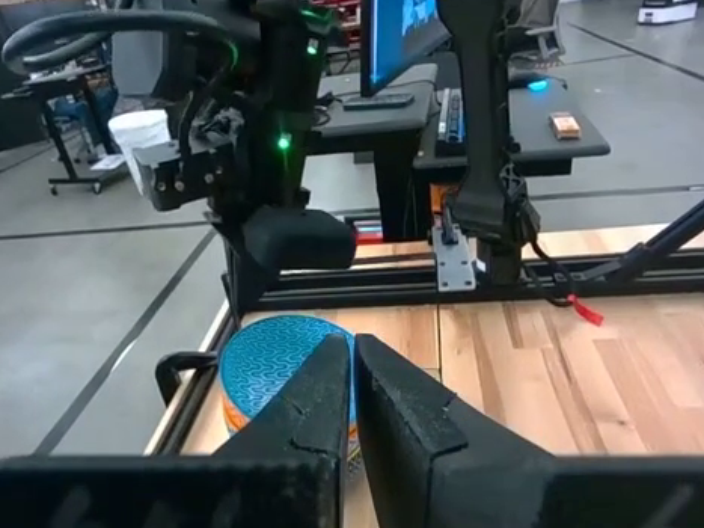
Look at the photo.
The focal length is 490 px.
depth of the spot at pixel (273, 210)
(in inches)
11.6 in

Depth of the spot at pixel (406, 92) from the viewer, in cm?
114.2 cm

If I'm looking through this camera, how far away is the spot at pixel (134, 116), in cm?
362.7 cm

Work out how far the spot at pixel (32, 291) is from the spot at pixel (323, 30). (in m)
3.008 m

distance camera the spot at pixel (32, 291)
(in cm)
266.3 cm

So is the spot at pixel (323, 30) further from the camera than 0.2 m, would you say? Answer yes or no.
yes

